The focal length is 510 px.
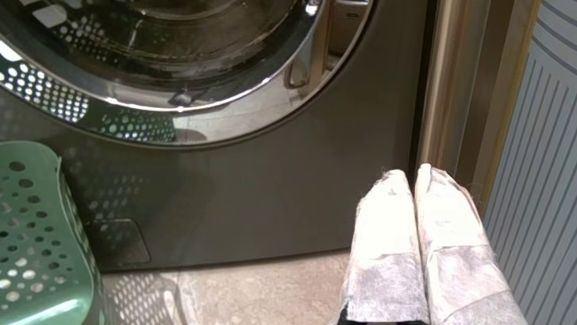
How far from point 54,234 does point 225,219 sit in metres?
0.252

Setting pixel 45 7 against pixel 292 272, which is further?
pixel 292 272

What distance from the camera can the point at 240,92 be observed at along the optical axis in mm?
695

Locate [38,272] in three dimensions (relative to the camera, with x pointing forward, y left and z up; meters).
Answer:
(0.865, 0.388, -0.176)

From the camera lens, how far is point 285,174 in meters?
0.795

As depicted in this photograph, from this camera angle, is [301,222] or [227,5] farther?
[301,222]

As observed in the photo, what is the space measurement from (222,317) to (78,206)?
0.278 metres

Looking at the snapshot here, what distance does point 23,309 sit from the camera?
0.876m

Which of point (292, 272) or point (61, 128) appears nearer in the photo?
point (61, 128)

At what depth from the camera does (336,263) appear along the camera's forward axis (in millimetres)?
918

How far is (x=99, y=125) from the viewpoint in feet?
2.383

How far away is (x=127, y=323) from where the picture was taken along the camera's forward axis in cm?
86.3

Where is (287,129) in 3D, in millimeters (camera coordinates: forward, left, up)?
(743, -2, 45)

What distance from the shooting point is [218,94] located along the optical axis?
0.698 metres

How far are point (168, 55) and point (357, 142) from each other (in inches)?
11.13

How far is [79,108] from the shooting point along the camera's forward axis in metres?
0.711

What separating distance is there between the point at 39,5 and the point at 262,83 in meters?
0.257

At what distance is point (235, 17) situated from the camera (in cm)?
64.5

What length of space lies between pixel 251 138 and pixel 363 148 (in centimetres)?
16.7

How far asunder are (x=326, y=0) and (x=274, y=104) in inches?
6.03

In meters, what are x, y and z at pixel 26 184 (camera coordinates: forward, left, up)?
(0.786, 0.362, -0.034)
